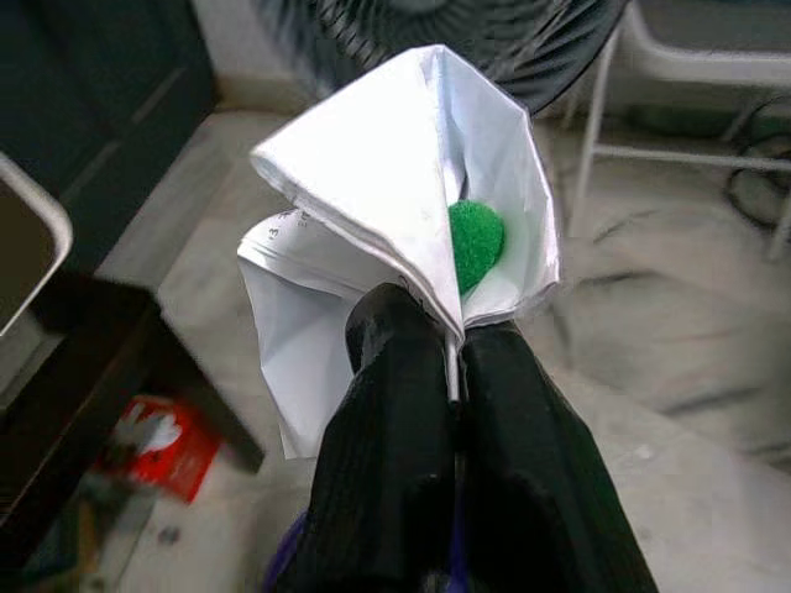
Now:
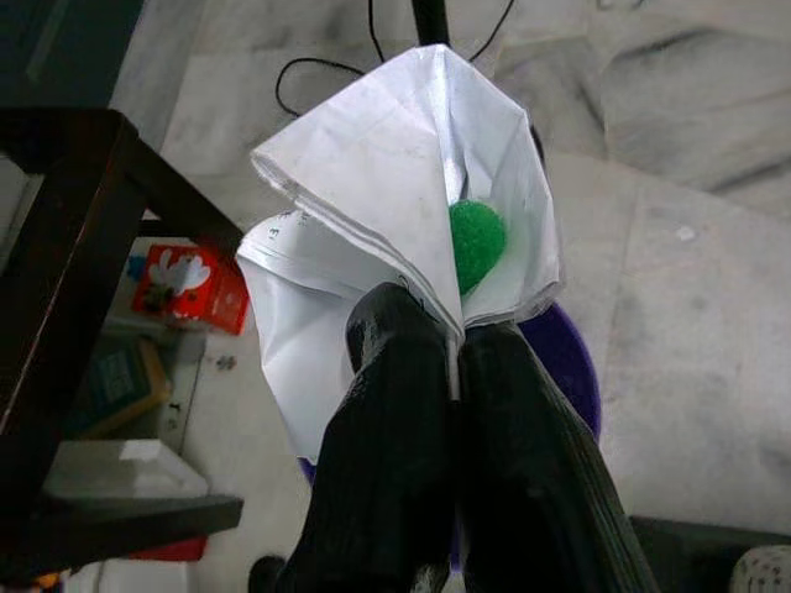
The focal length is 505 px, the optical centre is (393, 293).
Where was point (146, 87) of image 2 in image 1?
[153, 238]
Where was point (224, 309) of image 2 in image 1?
[183, 473]
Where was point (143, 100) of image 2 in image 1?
[147, 250]
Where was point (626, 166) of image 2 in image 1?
[589, 379]
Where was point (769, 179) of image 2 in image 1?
[713, 410]
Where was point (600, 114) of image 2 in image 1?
[566, 328]
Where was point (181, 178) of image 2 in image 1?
[186, 348]
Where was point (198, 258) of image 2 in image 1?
[171, 417]
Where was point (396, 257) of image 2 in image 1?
moved
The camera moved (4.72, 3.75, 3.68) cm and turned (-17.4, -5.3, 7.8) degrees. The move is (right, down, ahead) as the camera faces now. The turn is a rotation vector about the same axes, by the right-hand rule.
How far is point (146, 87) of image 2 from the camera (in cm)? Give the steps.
Match in image 1: (153, 238)
Lens distortion: small
Corrected for the turn = (153, 238) rotated by (17.4, 5.3, -7.8) degrees = (177, 111)
Parallax in x = 177 - 146 = 31 px
Pixels from centre = 177 - 393 = -216 px
Depth = (focal length * move right - pixels from centre * move ahead) / parallax = (505 * 4.72 - (-216) * 3.68) / 31 = (2383.6 - (-794.88)) / 31 = 3178.48 / 31 = 102.5 cm
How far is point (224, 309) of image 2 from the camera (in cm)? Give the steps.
Match in image 1: (183, 473)
Lens distortion: small
Corrected for the turn = (183, 473) rotated by (17.4, 5.3, -7.8) degrees = (261, 331)
Parallax in x = 261 - 224 = 37 px
Pixels from centre = 261 - 393 = -132 px
Depth = (focal length * move right - pixels from centre * move ahead) / parallax = (505 * 4.72 - (-132) * 3.68) / 37 = (2383.6 - (-485.76)) / 37 = 2869.36 / 37 = 77.6 cm
